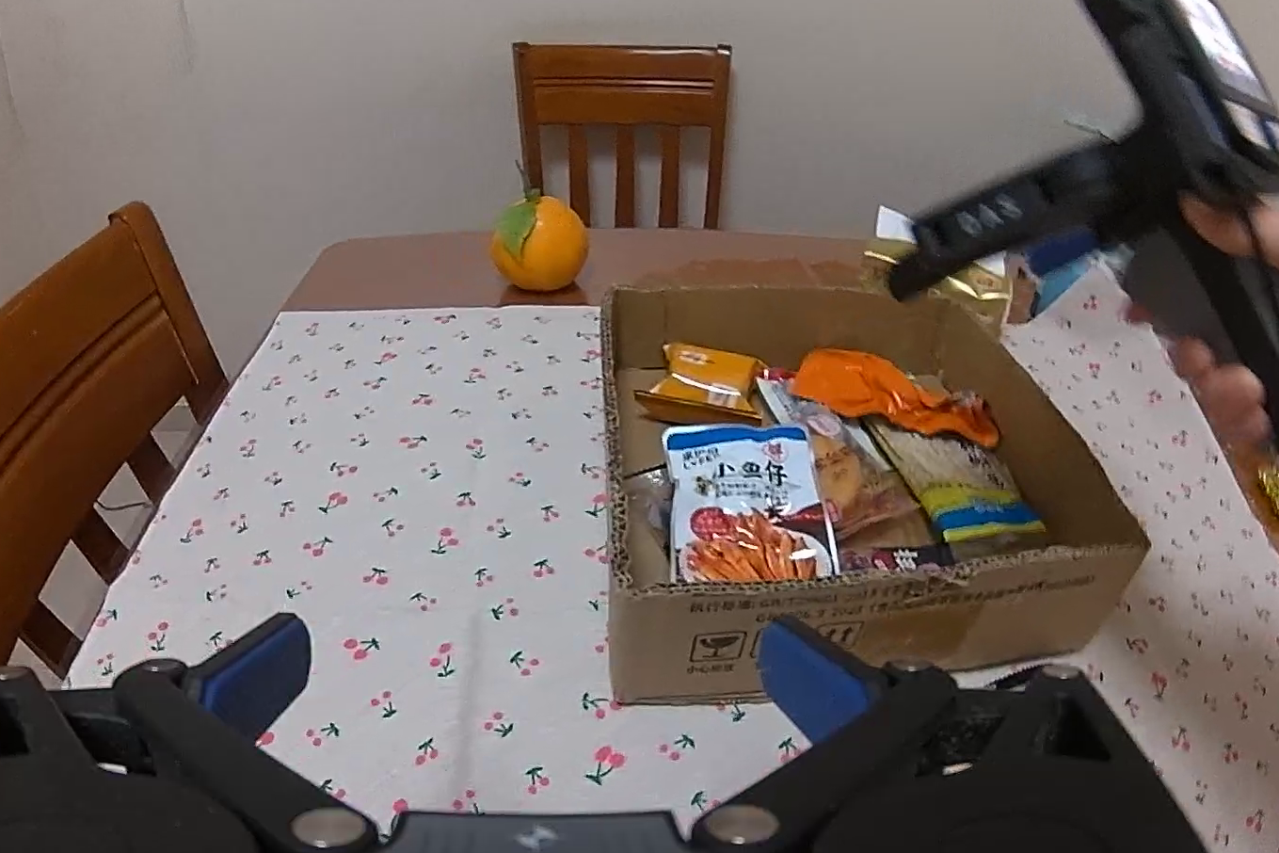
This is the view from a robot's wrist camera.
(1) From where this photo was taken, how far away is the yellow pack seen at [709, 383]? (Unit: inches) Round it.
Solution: 15in
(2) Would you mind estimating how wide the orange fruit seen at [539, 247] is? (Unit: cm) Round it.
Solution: 8cm
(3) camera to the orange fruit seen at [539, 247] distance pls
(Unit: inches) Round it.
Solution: 21in
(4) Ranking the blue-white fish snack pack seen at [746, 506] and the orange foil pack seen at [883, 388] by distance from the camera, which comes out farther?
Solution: The orange foil pack
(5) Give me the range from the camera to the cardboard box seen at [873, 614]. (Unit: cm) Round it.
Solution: 24cm
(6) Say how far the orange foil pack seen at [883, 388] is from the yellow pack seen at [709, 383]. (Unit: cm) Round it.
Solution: 11cm
